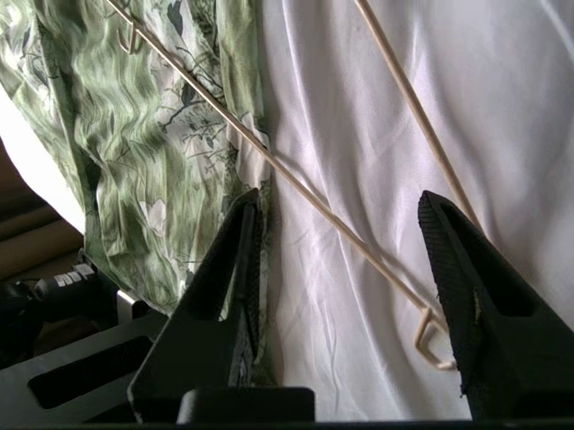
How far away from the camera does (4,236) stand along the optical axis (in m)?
1.432

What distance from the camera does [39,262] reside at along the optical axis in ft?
4.851

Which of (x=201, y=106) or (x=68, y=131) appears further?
(x=68, y=131)

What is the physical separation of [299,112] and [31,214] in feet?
5.270

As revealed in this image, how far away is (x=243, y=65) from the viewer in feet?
0.695

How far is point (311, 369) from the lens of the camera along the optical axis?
0.951 feet

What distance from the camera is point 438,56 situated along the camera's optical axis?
13.9 centimetres

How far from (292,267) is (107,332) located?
16.40 inches

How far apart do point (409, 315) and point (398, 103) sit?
0.106 meters

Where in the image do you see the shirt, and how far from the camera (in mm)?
(126, 149), 364 mm

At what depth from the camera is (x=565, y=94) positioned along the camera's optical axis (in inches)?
4.51

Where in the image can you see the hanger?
(299,183)

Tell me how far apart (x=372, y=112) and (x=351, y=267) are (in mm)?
88

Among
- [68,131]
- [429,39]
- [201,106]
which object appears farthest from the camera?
[68,131]

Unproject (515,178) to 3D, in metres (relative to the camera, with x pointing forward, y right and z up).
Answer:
(0.134, 0.083, 0.013)

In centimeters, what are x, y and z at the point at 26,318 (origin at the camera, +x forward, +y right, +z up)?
(71.8, -46.5, -18.6)

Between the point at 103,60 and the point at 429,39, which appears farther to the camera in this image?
the point at 103,60

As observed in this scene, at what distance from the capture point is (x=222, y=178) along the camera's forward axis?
287mm

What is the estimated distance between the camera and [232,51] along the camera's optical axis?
0.699ft
